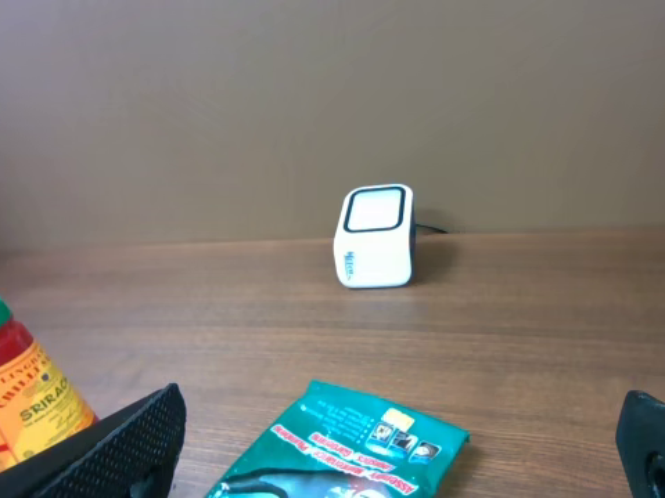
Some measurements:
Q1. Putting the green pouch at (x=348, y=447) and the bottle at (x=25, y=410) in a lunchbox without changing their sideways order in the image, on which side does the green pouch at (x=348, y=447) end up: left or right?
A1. Right

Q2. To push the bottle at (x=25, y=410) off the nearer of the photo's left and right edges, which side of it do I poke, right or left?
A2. Right

